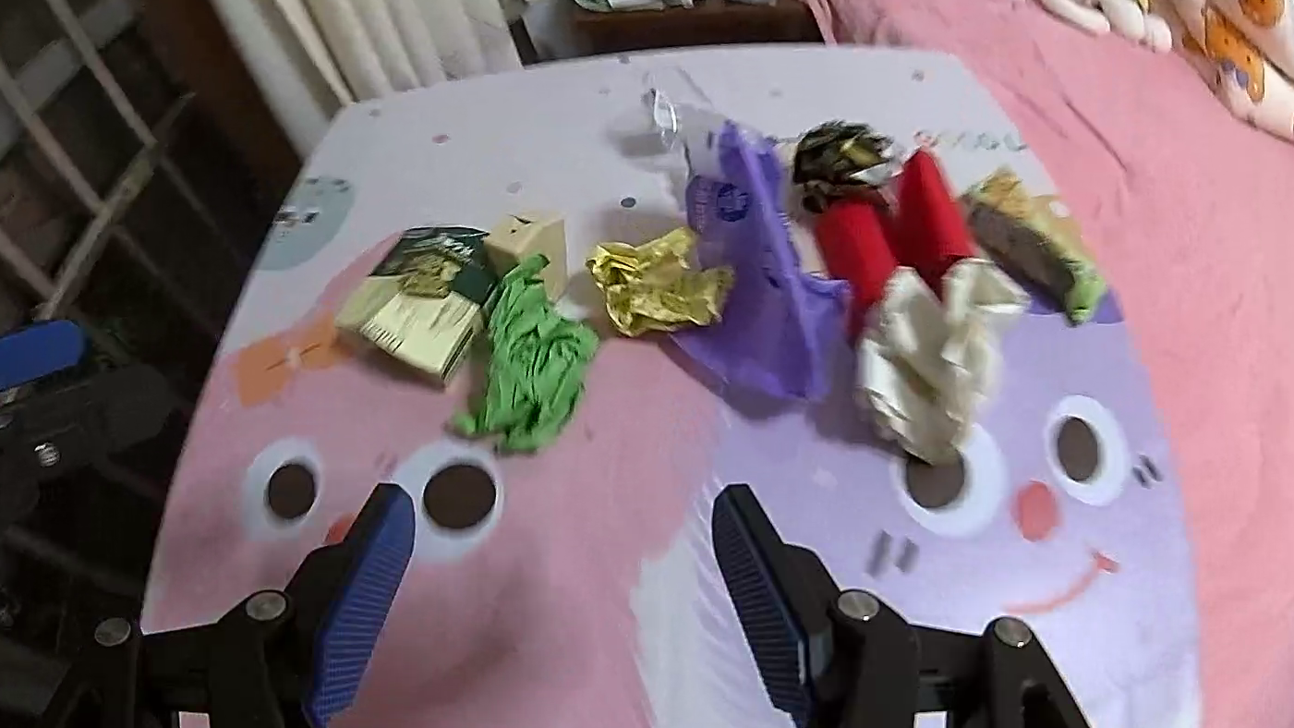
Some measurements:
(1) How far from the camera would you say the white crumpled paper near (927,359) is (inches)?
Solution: Maybe 9.1 inches.
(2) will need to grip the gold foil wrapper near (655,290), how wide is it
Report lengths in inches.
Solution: Roughly 2.9 inches.
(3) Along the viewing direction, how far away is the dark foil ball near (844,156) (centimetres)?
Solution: The dark foil ball near (844,156) sits about 31.5 centimetres away.
